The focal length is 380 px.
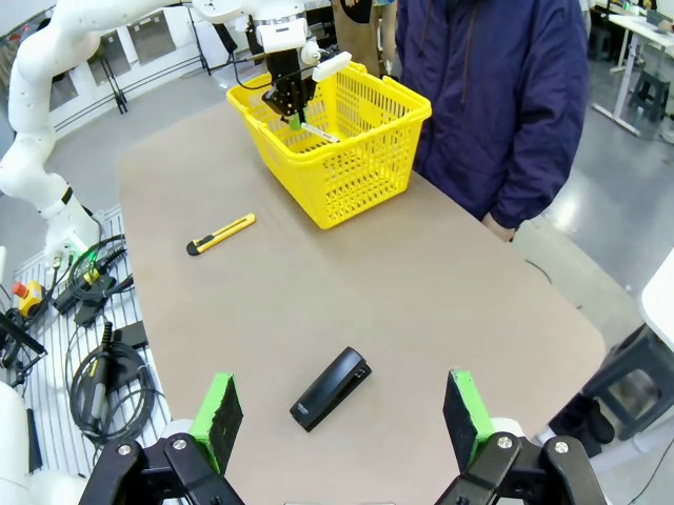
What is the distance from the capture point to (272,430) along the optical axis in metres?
0.461

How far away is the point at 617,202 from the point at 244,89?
221.3 cm

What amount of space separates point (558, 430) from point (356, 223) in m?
1.085

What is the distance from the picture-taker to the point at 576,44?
49.0cm

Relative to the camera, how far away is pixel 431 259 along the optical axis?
0.609 m

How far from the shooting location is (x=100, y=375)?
643 mm

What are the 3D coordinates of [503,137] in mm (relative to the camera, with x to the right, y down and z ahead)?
(332, -248, 686)

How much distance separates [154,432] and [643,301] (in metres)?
0.910

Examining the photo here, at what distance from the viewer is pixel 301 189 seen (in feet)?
2.056

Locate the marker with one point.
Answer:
(318, 130)

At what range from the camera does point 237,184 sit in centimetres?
80.2

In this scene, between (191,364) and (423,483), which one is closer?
(423,483)

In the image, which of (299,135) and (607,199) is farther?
(607,199)

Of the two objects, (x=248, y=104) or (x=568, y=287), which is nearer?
(x=248, y=104)

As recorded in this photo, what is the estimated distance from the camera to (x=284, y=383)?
50.3 centimetres

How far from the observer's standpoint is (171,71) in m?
3.595

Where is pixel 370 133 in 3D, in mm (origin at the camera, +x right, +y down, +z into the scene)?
(48, -186, 532)

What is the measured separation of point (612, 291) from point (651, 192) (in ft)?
3.435
